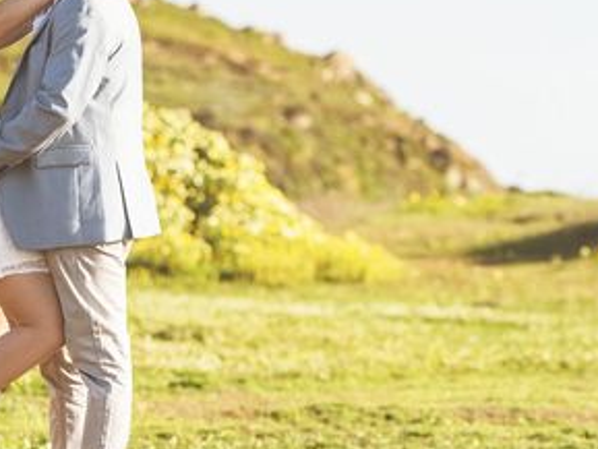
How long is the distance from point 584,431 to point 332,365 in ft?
15.6

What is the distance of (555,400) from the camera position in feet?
58.7

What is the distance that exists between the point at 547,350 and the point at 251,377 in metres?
4.06

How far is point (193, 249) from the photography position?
28.6 meters

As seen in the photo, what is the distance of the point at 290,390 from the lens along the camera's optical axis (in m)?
18.5

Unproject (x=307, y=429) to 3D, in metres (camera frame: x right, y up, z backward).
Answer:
(0.06, -1.48, -15.57)

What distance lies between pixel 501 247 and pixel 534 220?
4.80 m

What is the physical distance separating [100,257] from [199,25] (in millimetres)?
50567

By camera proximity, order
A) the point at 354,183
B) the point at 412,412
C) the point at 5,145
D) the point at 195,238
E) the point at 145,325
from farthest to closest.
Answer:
the point at 354,183, the point at 195,238, the point at 145,325, the point at 412,412, the point at 5,145

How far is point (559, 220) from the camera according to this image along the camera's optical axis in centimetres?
4062

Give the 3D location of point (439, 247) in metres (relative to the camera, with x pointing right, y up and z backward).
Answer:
(2.45, -0.40, -37.62)

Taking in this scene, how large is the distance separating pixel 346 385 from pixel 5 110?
10.5 m

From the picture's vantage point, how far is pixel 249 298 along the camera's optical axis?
26.4 meters

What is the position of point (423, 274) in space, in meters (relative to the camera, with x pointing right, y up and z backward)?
(1.85, -0.74, -32.15)

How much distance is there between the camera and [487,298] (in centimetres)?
2854

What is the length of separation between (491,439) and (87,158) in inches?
272

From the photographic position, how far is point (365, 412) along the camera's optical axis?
16.6m

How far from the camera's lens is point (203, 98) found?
166ft

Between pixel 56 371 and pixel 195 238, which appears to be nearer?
pixel 56 371

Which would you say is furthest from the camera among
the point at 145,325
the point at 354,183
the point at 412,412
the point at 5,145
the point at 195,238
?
the point at 354,183

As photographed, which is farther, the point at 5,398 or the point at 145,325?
the point at 145,325

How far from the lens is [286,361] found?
65.6 ft

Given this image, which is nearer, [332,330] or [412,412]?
[412,412]
